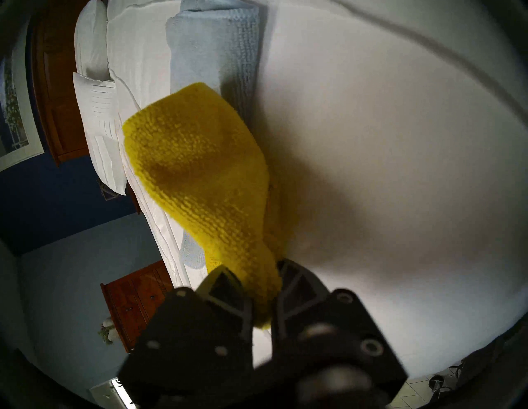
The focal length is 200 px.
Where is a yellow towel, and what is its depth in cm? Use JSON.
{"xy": [197, 159], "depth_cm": 8.7}
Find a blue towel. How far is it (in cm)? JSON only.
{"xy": [213, 34], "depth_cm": 10.1}
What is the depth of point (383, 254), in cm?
7.8
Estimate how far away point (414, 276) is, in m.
0.070
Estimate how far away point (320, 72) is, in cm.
7.6
